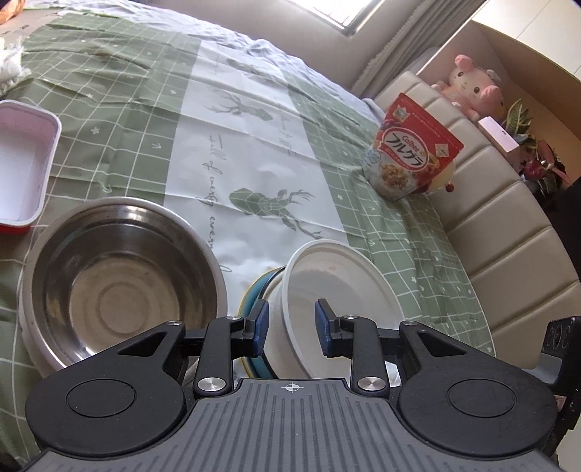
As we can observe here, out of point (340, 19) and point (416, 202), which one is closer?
point (416, 202)

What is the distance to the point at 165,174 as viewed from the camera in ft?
1.064

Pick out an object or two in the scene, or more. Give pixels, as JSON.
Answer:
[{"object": "white rectangular red-based tray", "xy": [21, 170]}]

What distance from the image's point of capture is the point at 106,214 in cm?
20.5

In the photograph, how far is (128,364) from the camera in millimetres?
61

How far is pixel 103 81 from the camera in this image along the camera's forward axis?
347 millimetres

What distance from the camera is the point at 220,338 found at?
0.085 m

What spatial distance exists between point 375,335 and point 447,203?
935 millimetres

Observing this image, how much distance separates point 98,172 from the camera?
26.8 cm

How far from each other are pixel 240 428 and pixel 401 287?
17.69 inches

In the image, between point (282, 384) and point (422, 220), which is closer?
point (282, 384)

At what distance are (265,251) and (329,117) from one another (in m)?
0.632

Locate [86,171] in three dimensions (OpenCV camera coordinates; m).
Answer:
(-0.252, -0.084, 0.258)

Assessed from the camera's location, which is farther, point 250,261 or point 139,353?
point 250,261

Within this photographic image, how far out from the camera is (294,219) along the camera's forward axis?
41.1cm

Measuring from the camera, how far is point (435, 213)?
2.776ft

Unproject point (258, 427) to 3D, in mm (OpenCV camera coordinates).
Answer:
(-7, 39, 47)

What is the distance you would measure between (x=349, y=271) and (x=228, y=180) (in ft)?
0.772
